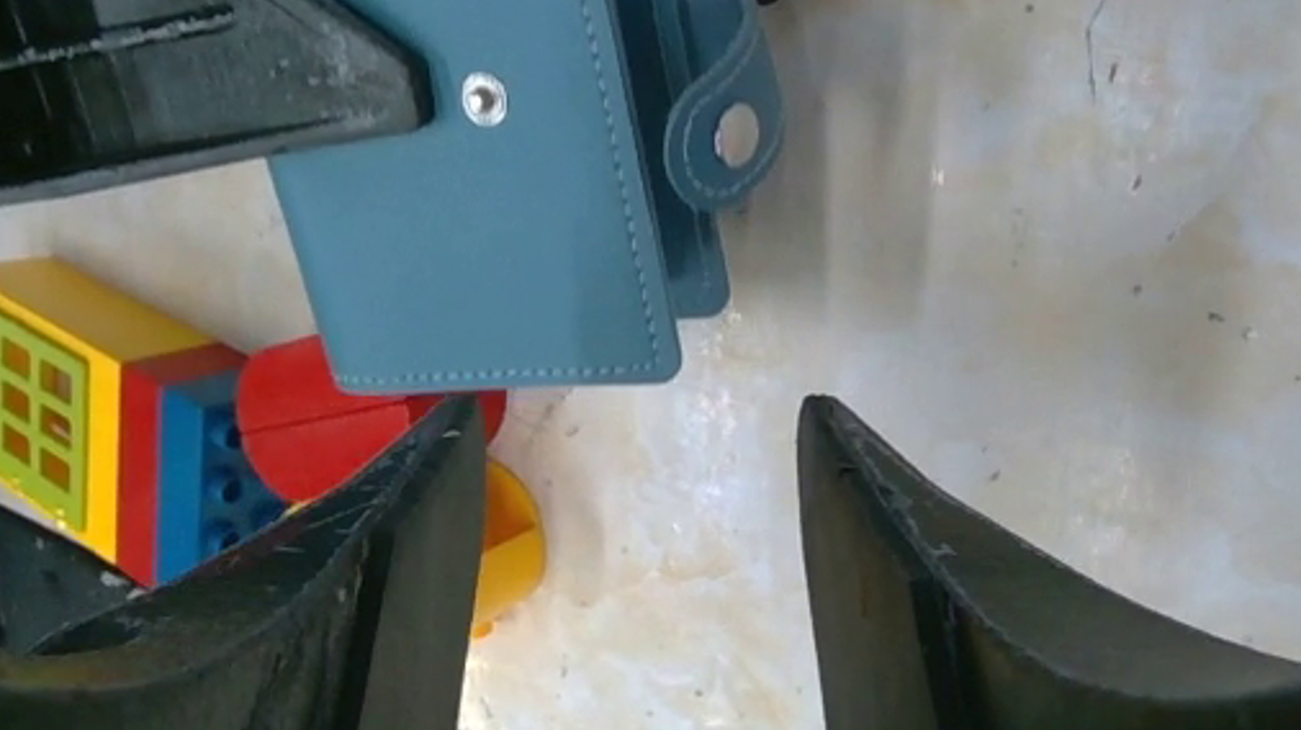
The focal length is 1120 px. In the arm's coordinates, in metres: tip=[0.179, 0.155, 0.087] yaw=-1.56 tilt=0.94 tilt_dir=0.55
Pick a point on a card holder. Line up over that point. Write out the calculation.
Card holder: pixel (507, 245)
Where the gripper would land: (880, 332)
Offset right in the image ≈ -0.043 m
Offset up in the image ≈ 0.018 m
Image right, in the arm's axes = (cos(yaw), sin(yaw)) = (cos(-1.56), sin(-1.56)) = (0.011, -1.000)
Image up, in the arm's axes = (-sin(yaw), cos(yaw)) = (1.000, 0.011)
Move = offset right × image right + offset up × image up = -0.043 × (0.011, -1.000) + 0.018 × (1.000, 0.011) = (0.018, 0.043) m
New position = tip + move = (0.179, 0.155) + (0.018, 0.043) = (0.197, 0.198) m
Length of the move = √(0.018² + 0.043²) = 0.047 m
Lined up already (within 0.02 m)? 0.047 ≥ 0.02, so no
